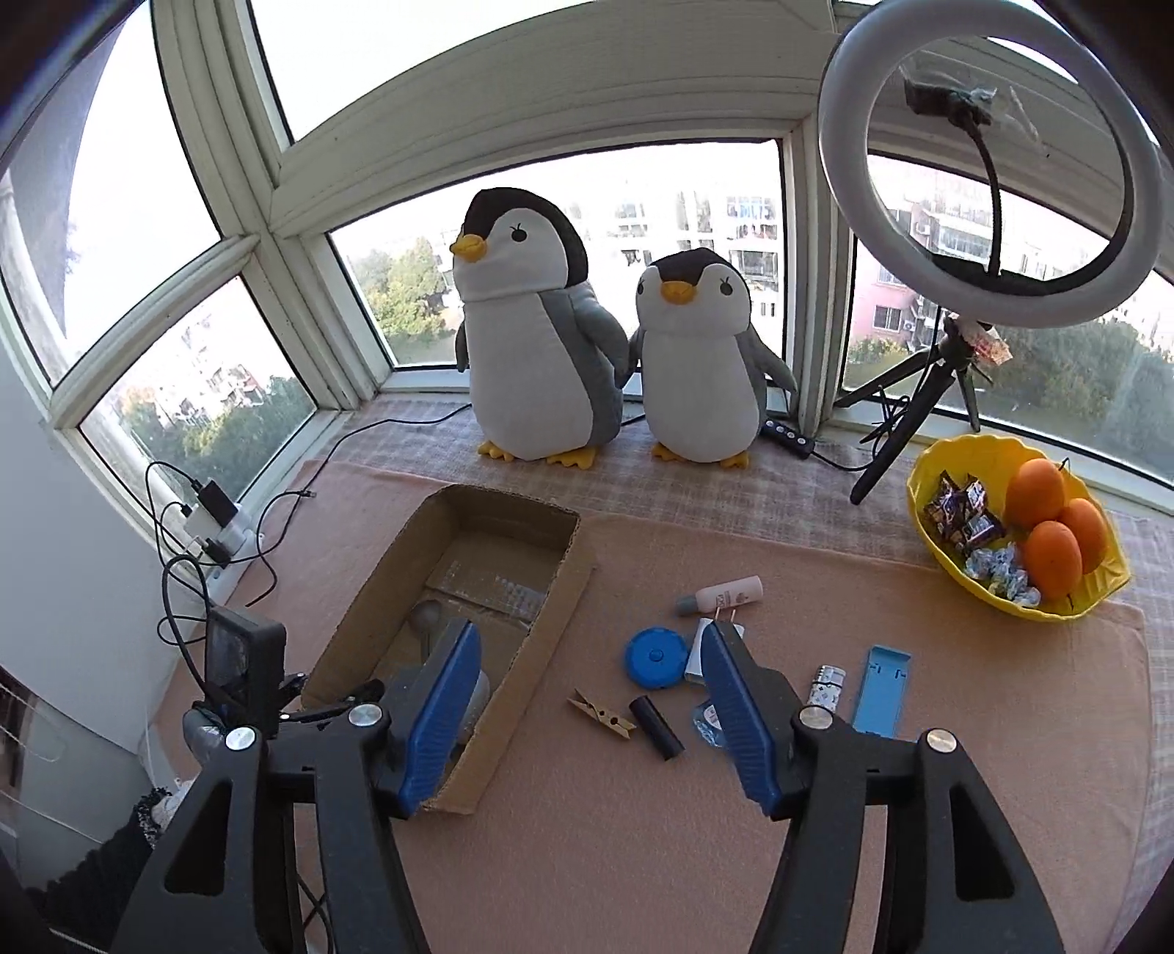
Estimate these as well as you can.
Camera-to-black cylinder range?
30.4 cm.

would the blue round tape measure be more than 2 cm across
Reply YES or NO.
YES.

Which of the cardboard box or the blue round tape measure is the shorter distance from the camera?
The blue round tape measure.

